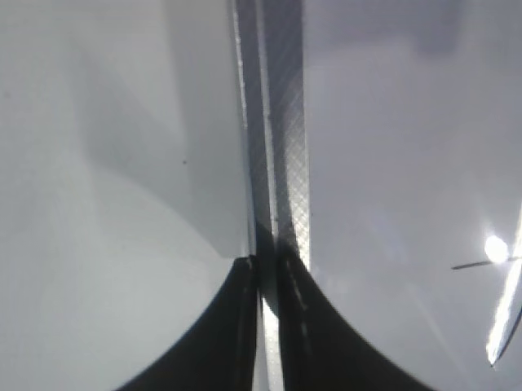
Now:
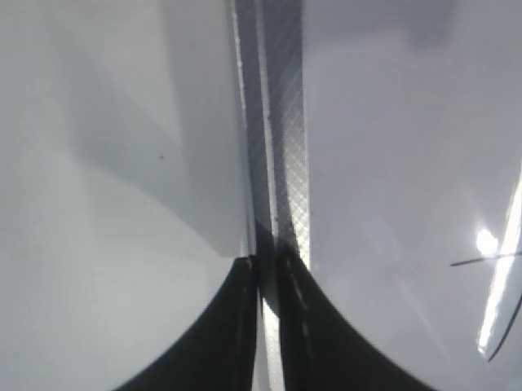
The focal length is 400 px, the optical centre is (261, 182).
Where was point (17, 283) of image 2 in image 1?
[31, 288]
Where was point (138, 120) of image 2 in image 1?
[151, 129]
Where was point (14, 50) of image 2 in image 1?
[32, 61]
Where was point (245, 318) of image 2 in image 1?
on the gripper
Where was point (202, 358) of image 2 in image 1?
on the gripper
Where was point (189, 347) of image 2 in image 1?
on the gripper
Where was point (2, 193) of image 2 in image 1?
[18, 199]
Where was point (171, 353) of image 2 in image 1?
on the gripper
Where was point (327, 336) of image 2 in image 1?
on the gripper
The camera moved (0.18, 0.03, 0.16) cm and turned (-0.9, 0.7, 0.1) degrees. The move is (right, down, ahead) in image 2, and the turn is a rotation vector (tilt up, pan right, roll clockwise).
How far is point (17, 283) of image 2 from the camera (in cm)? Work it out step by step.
Match in image 1: (31, 288)
Lens distortion: small
With the camera's turn undone = (31, 288) rotated by (0.9, -0.7, -0.1) degrees = (26, 282)
Parallax in x = 26 - 17 = 9 px, too small to triangulate
Estimated depth ≈ 13.9 cm
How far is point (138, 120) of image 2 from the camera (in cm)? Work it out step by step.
Match in image 1: (151, 129)
Lens distortion: small
With the camera's turn undone = (151, 129) rotated by (0.9, -0.7, -0.1) degrees = (145, 123)
Parallax in x = 145 - 138 = 7 px, too small to triangulate
Estimated depth ≈ 12.2 cm
